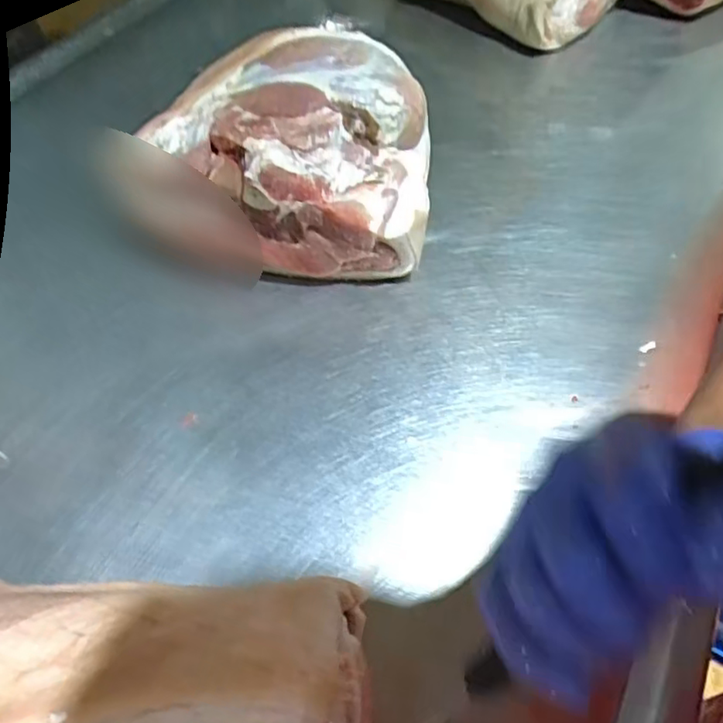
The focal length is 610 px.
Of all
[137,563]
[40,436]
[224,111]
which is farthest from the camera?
[224,111]

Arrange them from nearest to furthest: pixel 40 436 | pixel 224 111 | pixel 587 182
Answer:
1. pixel 40 436
2. pixel 224 111
3. pixel 587 182

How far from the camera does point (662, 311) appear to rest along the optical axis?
2.123 feet

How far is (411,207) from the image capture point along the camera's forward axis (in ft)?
2.102

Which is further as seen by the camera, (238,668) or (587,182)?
(587,182)

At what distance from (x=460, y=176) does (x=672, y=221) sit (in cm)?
26.5

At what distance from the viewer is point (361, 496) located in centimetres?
53.1

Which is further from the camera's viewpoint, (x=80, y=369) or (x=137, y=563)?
(x=80, y=369)

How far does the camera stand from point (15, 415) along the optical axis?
61.2 centimetres

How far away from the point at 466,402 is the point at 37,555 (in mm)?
398

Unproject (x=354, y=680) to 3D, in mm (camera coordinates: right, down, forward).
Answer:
(-4, 200, 383)

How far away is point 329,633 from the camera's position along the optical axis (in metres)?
0.360

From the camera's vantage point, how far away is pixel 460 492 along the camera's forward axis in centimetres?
52.8

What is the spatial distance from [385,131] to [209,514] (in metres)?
0.436

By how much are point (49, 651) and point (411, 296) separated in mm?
464

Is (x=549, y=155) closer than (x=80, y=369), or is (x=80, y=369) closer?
(x=80, y=369)

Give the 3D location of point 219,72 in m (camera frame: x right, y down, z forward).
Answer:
(-0.162, -0.330, 0.701)

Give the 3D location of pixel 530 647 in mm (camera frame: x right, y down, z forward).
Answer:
(57, 97, 208)

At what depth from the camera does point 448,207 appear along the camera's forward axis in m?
0.761

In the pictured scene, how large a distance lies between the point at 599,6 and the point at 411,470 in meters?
0.822

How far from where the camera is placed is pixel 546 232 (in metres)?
0.722

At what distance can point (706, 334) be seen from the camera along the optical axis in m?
0.621

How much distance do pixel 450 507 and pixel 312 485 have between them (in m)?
0.121
